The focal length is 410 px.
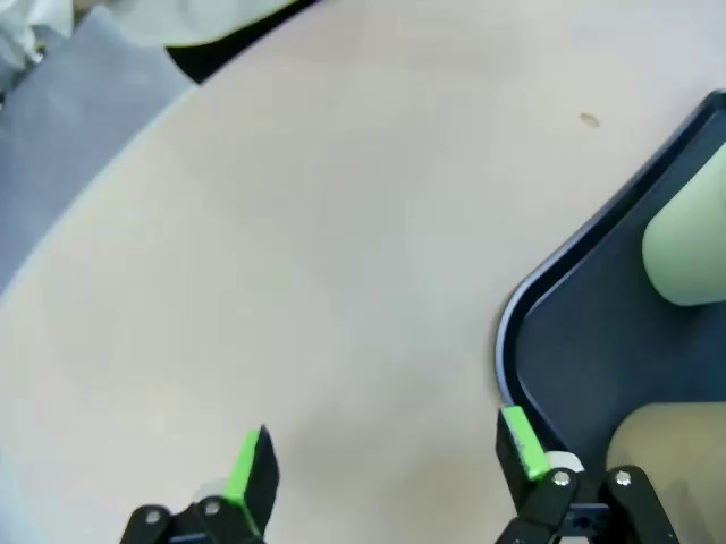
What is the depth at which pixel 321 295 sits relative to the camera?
0.26 metres

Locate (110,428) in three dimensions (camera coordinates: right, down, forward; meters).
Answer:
(-0.199, 0.118, 0.267)

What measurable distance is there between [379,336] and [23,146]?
7.988 ft

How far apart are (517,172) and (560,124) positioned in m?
0.05

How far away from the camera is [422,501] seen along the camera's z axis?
0.22 metres

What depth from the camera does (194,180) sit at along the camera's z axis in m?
0.29

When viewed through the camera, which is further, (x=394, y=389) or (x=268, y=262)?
(x=268, y=262)

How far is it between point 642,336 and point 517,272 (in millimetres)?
92

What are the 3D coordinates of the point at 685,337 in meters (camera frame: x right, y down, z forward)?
(0.207, 0.038, 0.207)

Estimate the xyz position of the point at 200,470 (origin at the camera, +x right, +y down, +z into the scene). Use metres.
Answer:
(-0.113, 0.132, 0.248)

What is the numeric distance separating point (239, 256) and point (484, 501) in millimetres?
223

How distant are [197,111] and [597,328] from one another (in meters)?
0.34

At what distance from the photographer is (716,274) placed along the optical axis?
14.7cm

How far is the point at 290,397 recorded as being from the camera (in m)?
0.25

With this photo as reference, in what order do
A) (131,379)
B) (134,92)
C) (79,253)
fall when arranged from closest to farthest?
(131,379)
(79,253)
(134,92)

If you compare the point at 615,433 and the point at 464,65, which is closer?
the point at 615,433

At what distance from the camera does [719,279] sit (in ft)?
0.48

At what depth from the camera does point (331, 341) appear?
0.25 metres

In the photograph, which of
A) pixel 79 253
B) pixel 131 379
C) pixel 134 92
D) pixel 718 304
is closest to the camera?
pixel 718 304

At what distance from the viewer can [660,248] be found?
0.20 m

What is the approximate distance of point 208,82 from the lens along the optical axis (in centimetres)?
31.4

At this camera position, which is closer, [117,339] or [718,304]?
[718,304]

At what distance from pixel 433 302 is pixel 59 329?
318 millimetres
